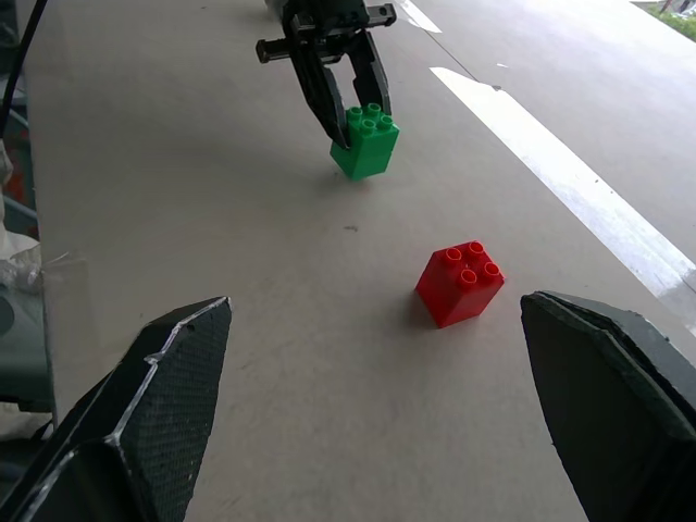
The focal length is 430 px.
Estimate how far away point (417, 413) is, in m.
0.211
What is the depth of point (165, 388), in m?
0.068
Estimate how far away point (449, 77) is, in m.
0.417
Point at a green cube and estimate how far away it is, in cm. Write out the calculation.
Position in the image: (373, 131)
Edges: (349, 178), (380, 110)
Size in the image = √((380 − 349)² + (178 − 110)²) = 75 px
Actual size ≈ 5.0 cm
Distance from the camera = focal length × actual size / size in the image = 430 × 5.0 / 75 = 28.7 cm
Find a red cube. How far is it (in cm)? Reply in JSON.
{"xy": [460, 282], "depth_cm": 22.0}
